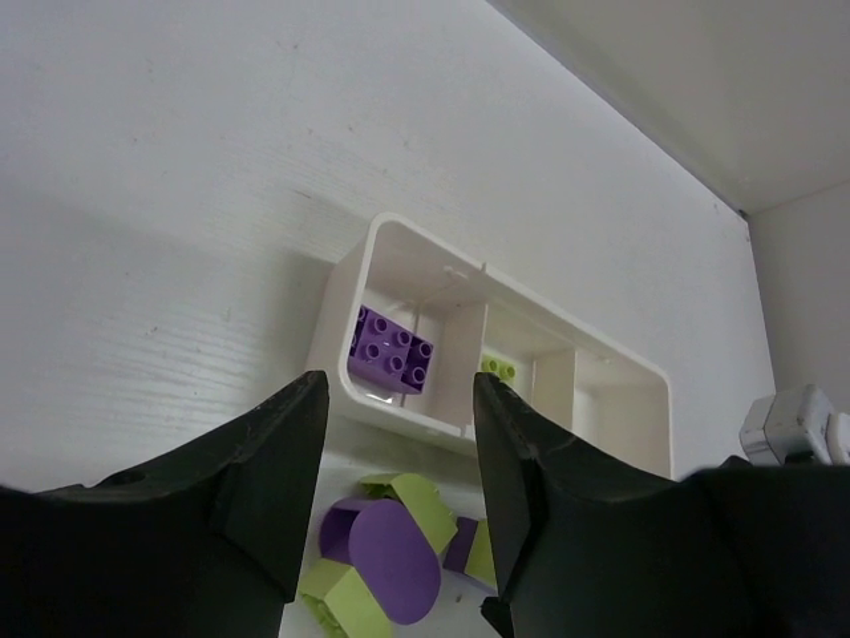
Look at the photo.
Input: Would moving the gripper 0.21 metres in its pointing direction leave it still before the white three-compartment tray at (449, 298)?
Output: No
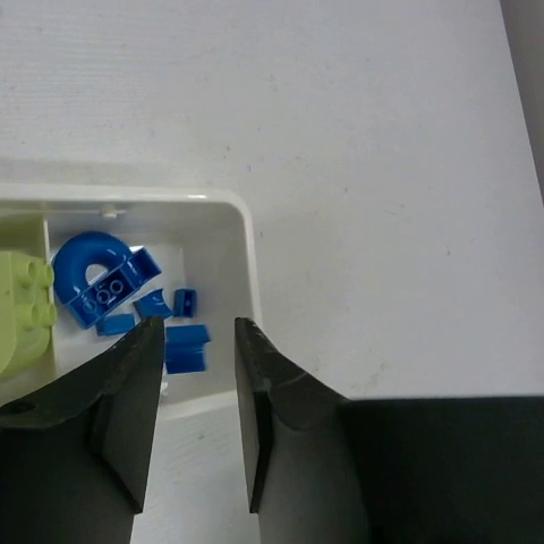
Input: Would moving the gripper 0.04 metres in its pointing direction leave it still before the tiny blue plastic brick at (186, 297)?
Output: Yes
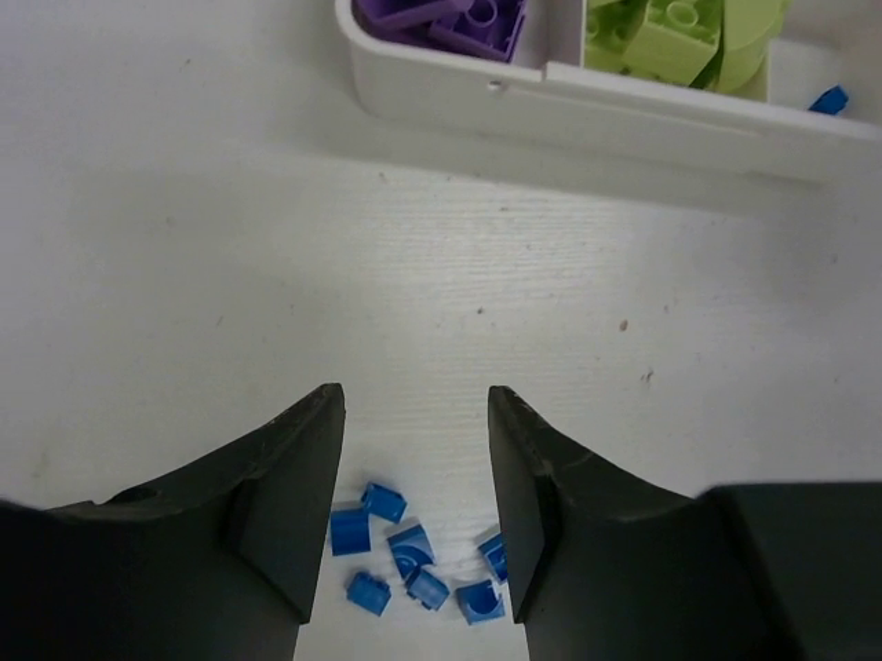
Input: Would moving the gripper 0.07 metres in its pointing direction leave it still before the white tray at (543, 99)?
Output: Yes
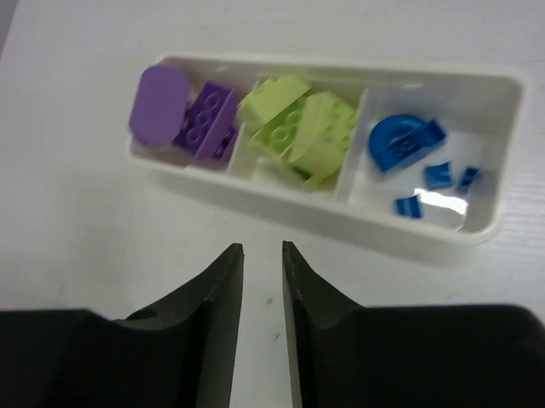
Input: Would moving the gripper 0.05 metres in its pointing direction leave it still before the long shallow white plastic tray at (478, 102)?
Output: Yes
